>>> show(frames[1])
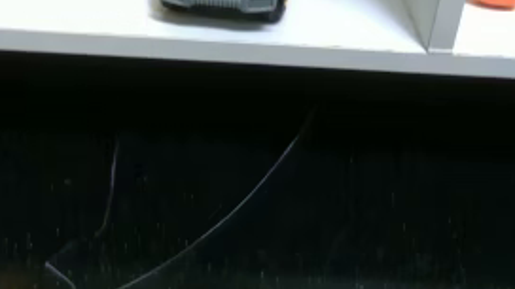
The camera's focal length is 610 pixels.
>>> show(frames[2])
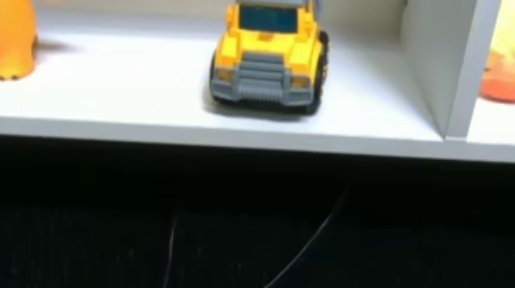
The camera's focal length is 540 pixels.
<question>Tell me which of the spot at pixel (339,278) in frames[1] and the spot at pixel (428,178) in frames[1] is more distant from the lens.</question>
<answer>spot at pixel (428,178) in frames[1]</answer>
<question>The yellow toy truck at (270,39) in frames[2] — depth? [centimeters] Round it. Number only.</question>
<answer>29</answer>
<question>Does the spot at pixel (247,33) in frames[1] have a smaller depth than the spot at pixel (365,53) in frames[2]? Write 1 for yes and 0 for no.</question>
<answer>1</answer>
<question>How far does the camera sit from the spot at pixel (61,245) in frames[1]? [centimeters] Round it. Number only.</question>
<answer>30</answer>
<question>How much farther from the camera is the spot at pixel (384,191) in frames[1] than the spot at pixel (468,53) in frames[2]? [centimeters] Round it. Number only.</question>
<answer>8</answer>
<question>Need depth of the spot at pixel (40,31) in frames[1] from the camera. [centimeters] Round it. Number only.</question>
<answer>29</answer>
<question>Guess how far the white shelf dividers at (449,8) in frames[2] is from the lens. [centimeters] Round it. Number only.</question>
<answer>31</answer>
